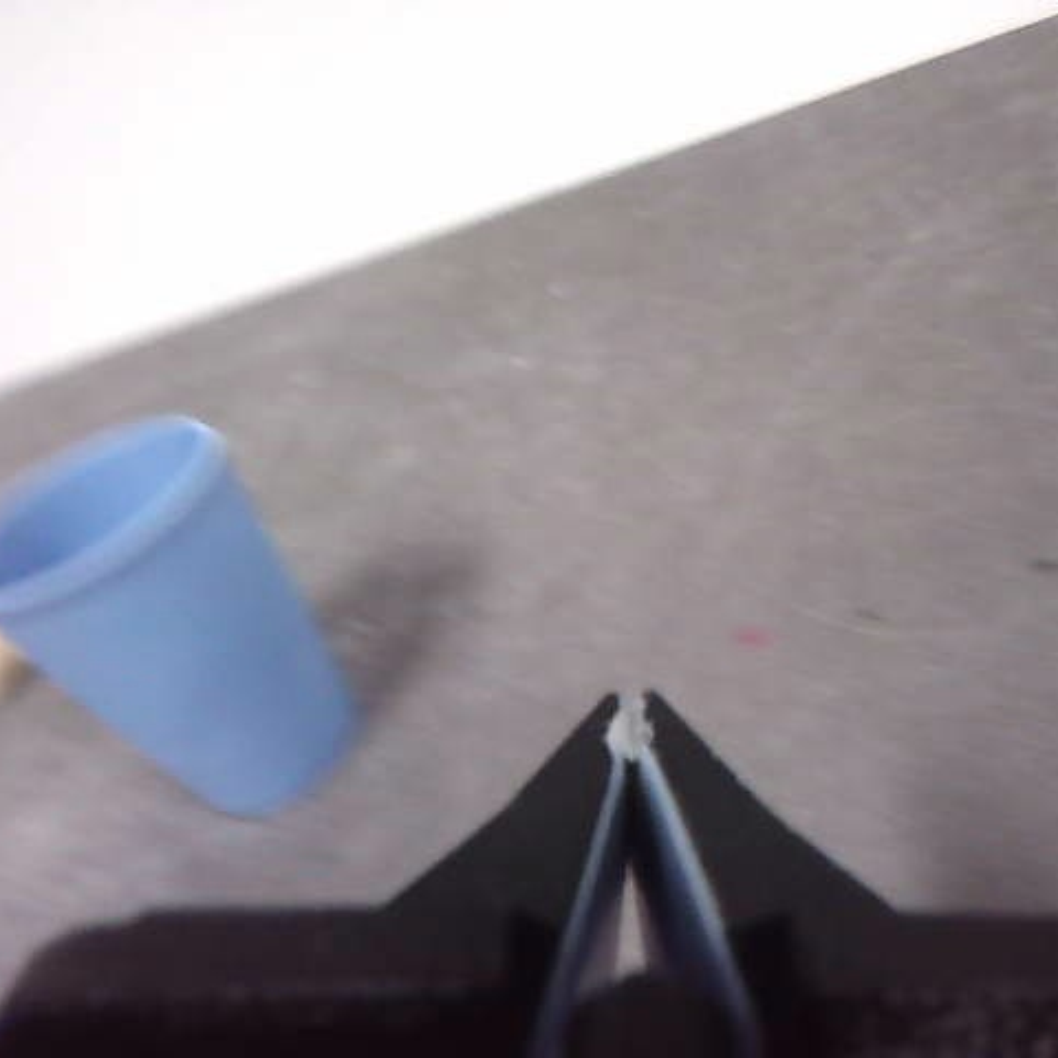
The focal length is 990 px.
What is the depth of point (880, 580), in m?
0.302
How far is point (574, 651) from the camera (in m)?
0.328
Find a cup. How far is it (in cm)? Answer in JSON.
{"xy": [155, 607], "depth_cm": 26.5}
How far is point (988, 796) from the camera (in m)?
0.235
